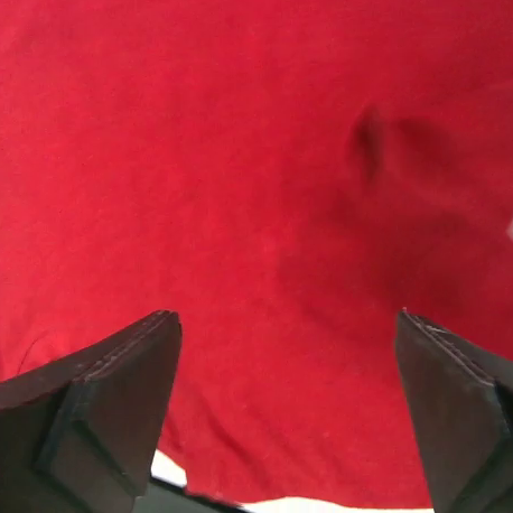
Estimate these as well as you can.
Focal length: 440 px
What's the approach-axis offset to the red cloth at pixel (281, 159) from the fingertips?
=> 7.3 centimetres
